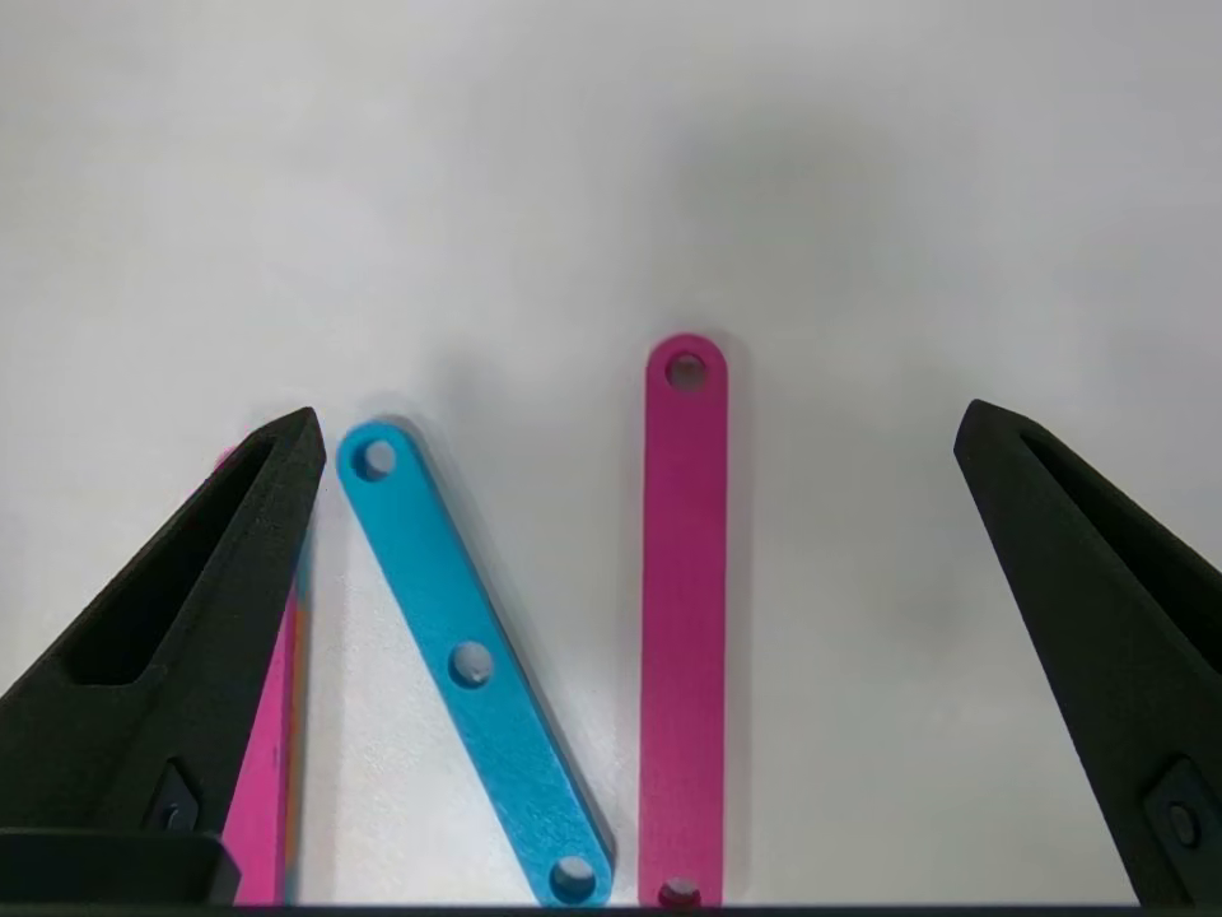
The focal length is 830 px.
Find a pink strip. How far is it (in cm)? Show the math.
Location: (686, 377)
Edge pixels: (643, 619), (724, 620)
Size in pixels = sqrt((724 - 643)**2 + (620 - 619)**2) = 81 px
Physical size ~ 1.7 cm
Depth = focal length * physical size / size in pixels = 830 * 1.7 / 81 = 17.4 cm
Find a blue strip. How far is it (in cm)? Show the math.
Location: (539, 804)
Edge pixels: (436, 685), (512, 649)
Size in pixels = sqrt((512 - 436)**2 + (685 - 649)**2) = 84 px
Physical size ~ 1.8 cm
Depth = focal length * physical size / size in pixels = 830 * 1.8 / 84 = 17.8 cm
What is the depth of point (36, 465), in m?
0.200
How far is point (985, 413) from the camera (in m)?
0.122
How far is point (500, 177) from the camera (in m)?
0.192
